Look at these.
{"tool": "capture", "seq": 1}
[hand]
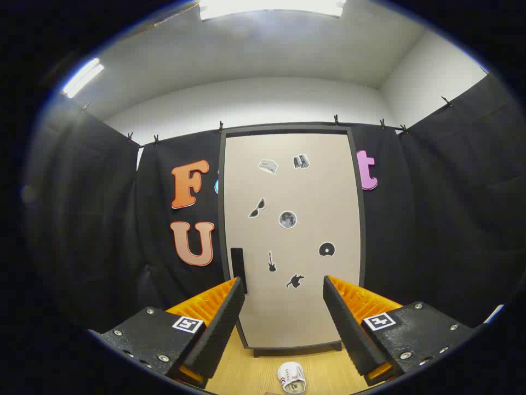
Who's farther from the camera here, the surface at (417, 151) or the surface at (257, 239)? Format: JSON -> {"value": "surface at (417, 151)"}
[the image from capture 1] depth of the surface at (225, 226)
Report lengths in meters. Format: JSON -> {"value_m": 0.447}
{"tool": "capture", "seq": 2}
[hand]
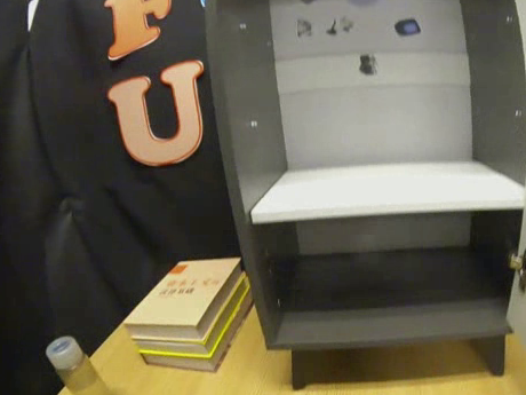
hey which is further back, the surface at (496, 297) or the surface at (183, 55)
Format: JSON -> {"value": "surface at (183, 55)"}
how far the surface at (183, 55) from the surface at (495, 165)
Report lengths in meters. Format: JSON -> {"value_m": 0.736}
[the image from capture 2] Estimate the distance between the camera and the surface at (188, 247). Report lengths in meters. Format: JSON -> {"value_m": 0.983}
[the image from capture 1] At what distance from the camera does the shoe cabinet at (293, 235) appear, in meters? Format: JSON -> {"value_m": 0.424}
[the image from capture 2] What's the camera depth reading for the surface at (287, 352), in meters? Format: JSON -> {"value_m": 0.564}
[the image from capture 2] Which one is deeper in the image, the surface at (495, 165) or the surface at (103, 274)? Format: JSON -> {"value": "surface at (103, 274)"}
